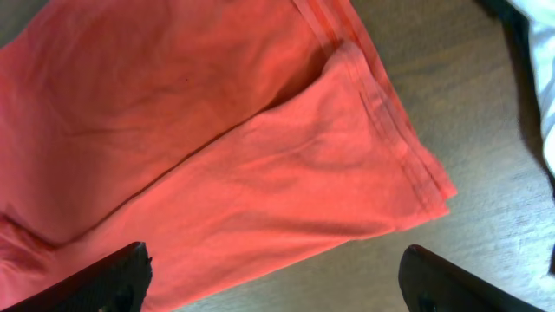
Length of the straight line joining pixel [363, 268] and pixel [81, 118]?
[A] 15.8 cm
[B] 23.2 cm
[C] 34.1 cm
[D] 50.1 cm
C
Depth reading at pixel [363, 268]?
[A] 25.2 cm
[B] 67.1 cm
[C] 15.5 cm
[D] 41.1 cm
A
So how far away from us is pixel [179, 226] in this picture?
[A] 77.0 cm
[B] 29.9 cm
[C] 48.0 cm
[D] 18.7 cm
B
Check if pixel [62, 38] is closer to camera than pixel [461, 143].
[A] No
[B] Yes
A
